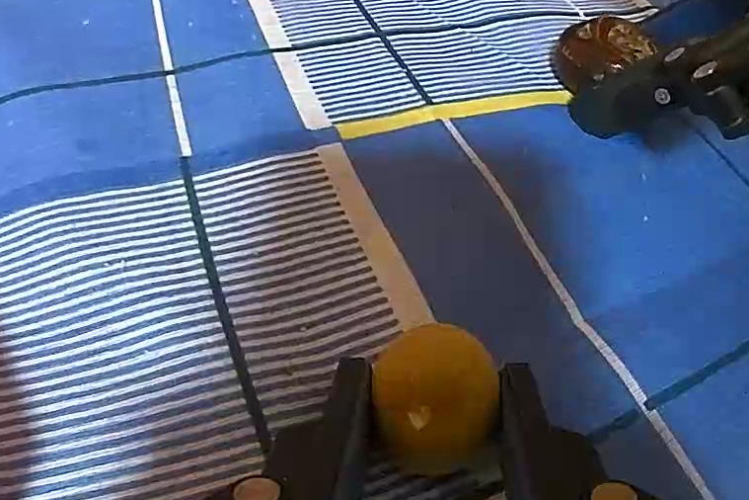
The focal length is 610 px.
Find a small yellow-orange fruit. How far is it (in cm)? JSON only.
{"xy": [436, 405], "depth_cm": 10.7}
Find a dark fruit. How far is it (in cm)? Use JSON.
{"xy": [602, 46], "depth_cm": 19.8}
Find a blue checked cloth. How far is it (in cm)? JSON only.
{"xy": [199, 85], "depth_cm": 18.3}
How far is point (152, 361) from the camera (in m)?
0.12
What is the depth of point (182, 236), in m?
0.14
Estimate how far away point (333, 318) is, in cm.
13.5
